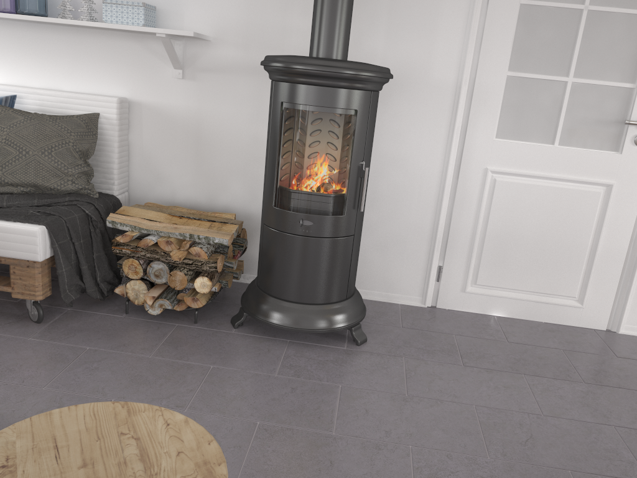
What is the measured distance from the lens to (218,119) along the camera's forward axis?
2.80 m

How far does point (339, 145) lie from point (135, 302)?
115 cm

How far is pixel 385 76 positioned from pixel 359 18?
0.58 metres

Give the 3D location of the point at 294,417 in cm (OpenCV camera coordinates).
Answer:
(-8, 61, 188)

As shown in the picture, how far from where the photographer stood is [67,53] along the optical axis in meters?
2.80

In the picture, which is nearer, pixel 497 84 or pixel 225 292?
pixel 497 84

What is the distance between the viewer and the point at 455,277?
2.89 meters

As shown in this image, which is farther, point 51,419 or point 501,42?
point 501,42

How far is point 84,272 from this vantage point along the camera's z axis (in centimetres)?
243

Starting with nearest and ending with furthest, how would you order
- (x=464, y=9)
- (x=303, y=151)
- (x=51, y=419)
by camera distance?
(x=51, y=419), (x=303, y=151), (x=464, y=9)

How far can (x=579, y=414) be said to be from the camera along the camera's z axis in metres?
2.07

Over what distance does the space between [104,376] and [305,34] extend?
1.77m

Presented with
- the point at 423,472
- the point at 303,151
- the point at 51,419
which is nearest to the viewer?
the point at 51,419

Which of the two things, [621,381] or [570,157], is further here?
[570,157]

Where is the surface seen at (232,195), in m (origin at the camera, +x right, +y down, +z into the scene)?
(-0.45, -0.23, 2.90)

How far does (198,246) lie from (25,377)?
81cm

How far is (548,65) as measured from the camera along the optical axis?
102 inches

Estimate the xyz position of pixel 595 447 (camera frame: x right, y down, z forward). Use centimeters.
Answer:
(95, 71, 188)

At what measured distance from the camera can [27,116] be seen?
255cm

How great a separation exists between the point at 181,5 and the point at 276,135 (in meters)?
0.96

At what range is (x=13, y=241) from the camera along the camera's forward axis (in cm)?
221

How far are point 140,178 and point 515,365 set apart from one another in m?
2.08

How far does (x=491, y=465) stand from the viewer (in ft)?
5.70
